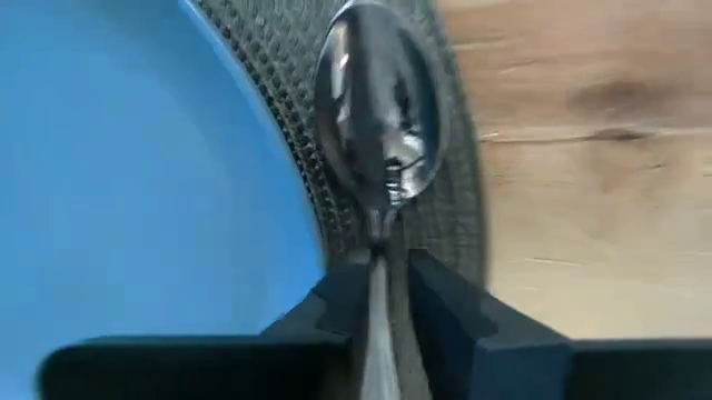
the plate at [134, 189] is the destination; in depth from the camera, the spoon at [378, 106] goes farther
The horizontal direction the spoon at [378, 106] must move in the image to reach the plate at [134, 189] is left.
In image terms, the vertical direction the plate at [134, 189] must move to reach the spoon at [378, 106] is up.
